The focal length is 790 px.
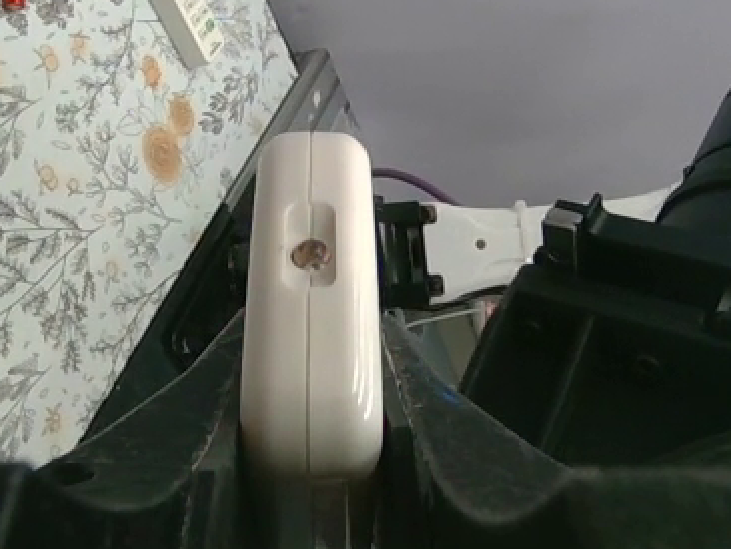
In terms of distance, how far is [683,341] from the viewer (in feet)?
0.62

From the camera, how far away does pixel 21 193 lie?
39.7 centimetres

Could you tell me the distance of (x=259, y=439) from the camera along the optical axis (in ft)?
0.29

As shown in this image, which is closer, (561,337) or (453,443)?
(453,443)

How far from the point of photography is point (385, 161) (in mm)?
829

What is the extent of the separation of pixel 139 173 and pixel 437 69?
35.8cm

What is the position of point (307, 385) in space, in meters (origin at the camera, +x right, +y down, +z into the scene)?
(-0.007, 0.013, 0.092)

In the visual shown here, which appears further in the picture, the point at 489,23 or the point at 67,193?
the point at 489,23

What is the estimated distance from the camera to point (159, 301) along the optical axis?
0.49 meters

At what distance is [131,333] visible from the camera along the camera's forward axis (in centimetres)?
46.5

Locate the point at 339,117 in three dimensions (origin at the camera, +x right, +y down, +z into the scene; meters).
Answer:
(-0.027, -0.159, 0.785)

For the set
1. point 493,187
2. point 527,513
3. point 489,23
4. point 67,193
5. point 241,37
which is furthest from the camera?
point 493,187

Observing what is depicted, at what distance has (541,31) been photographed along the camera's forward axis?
2.295 feet

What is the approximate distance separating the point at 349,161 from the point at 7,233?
12.94 inches

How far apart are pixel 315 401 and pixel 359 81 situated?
2.324 ft

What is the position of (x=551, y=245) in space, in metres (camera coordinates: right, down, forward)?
(0.048, -0.008, 0.207)

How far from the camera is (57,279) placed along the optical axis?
415 mm

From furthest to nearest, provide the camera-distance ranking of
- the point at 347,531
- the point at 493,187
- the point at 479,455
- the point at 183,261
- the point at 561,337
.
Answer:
1. the point at 493,187
2. the point at 183,261
3. the point at 561,337
4. the point at 347,531
5. the point at 479,455

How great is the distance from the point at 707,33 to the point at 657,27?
41 millimetres

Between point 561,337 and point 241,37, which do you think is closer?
point 561,337

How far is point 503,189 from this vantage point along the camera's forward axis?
2.698 feet

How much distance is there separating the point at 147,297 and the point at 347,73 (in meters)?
0.37

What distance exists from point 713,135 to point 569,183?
561 millimetres
